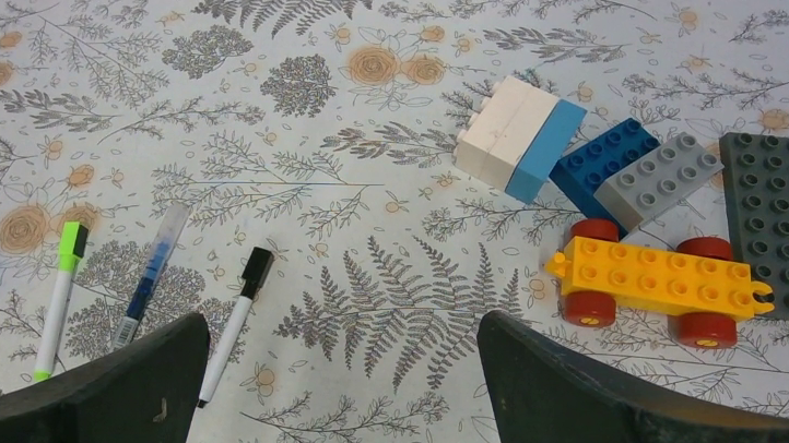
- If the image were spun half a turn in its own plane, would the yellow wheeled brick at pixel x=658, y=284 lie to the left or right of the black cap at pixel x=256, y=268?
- left
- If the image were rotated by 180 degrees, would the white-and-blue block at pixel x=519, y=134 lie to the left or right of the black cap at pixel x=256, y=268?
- left
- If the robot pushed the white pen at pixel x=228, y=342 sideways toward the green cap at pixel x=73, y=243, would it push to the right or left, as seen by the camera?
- left
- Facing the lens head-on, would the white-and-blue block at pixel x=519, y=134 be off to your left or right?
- left
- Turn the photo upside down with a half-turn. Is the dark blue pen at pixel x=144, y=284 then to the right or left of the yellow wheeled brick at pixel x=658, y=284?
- right
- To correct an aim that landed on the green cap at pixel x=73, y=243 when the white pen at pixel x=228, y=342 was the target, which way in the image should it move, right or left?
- right
